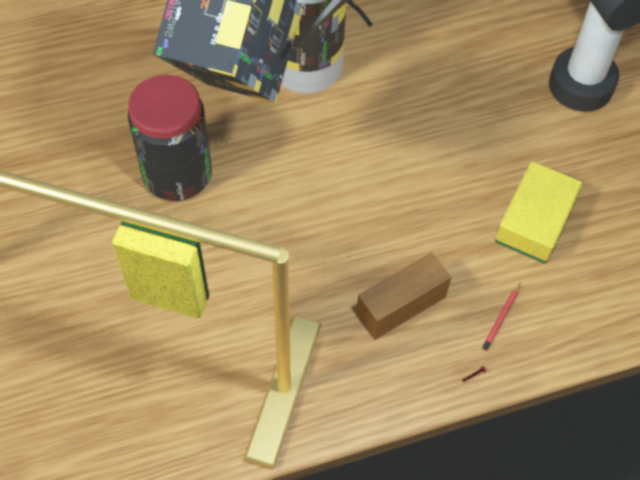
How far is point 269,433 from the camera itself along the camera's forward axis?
102.2 cm

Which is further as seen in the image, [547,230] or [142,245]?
[547,230]

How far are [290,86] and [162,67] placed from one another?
0.518 feet

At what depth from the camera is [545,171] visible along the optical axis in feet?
3.76

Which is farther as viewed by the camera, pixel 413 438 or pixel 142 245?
pixel 413 438

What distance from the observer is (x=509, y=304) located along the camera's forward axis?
43.35 inches

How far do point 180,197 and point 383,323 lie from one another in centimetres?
27.2

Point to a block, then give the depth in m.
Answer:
(403,295), 1.058 m

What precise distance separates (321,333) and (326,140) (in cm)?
24.4

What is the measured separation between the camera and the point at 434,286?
106.4cm

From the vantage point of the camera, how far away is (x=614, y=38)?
1.14 meters

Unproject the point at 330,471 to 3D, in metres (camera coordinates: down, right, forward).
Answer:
(0.390, 0.018, 1.755)

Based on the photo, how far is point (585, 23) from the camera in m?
1.15

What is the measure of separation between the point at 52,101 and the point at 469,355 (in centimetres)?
56.8

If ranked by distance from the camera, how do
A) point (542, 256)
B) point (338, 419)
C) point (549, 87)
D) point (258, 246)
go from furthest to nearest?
point (549, 87) → point (542, 256) → point (338, 419) → point (258, 246)

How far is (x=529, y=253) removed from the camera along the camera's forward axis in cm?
112.9

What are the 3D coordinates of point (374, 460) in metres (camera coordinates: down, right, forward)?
(0.374, 0.092, 1.766)

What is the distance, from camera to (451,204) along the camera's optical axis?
116.8 centimetres
